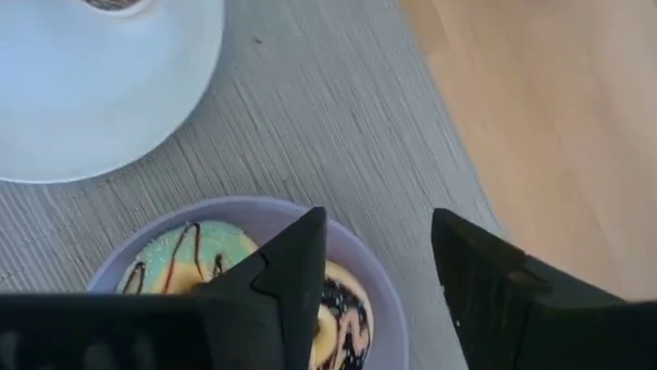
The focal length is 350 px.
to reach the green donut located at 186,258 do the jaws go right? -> no
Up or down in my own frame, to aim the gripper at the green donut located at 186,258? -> down
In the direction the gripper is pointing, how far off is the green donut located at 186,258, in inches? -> about 2.4 inches
